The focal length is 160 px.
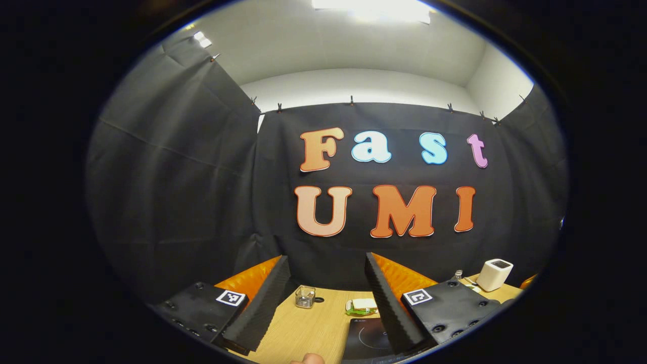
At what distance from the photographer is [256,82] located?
2268 mm

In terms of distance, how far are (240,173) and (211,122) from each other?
0.383 meters

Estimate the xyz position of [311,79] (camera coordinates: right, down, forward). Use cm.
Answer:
(-19.9, -197.8, 213.7)

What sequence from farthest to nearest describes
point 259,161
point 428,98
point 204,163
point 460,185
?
point 428,98
point 259,161
point 460,185
point 204,163

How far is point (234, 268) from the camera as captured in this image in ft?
2.082

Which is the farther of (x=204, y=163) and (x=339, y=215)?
(x=339, y=215)

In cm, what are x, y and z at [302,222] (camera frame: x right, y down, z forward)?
(-11.9, 24.5, 88.5)

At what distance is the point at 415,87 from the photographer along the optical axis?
1621mm

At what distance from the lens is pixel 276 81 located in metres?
2.243

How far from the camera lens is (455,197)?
698mm

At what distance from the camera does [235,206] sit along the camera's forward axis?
0.766 m

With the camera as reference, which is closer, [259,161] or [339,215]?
[339,215]

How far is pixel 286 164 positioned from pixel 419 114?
1.017 metres

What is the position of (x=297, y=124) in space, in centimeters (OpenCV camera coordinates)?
(-19.3, -50.1, 110.6)

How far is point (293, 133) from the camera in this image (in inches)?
42.72

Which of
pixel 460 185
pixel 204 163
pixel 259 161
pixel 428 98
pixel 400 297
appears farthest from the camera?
pixel 428 98

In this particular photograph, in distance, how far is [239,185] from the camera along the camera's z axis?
0.823 m

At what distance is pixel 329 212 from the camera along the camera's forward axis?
2.833 ft

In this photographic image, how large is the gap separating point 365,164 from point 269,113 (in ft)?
2.983

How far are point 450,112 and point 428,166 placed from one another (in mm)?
630

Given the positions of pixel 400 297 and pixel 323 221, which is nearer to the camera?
pixel 400 297

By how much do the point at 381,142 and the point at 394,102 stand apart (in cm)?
47.0

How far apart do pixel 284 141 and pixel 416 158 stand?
87.0 centimetres
